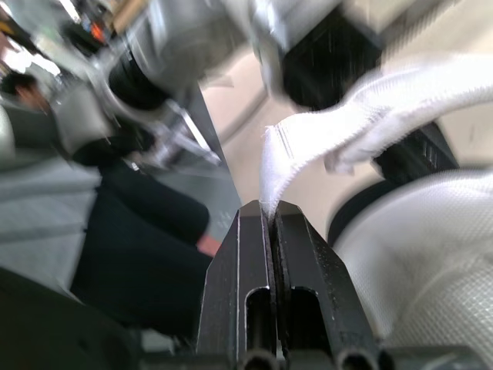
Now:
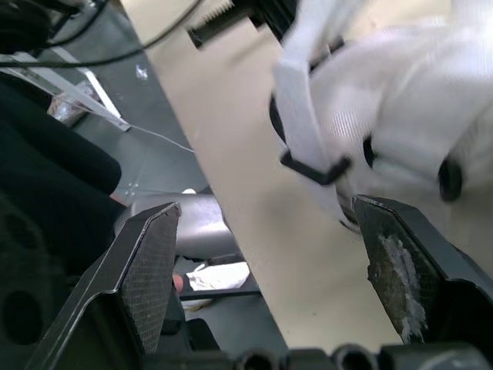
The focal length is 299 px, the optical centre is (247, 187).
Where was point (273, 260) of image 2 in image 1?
out of view
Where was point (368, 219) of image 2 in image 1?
on the gripper
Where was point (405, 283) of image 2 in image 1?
on the gripper
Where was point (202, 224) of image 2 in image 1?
hidden
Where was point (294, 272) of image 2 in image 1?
out of view
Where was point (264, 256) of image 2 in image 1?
out of view
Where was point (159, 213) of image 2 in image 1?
on the gripper
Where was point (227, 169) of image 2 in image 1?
hidden
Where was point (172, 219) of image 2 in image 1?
on the gripper
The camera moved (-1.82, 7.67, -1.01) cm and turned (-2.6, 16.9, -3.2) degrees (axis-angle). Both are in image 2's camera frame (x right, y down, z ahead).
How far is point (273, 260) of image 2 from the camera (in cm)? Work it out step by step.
Match in image 1: out of view, so can't triangulate
Estimated depth ≈ 16.9 cm
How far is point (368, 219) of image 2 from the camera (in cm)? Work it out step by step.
Match in image 1: it moves with the camera, so can't triangulate
Estimated depth ≈ 9.1 cm
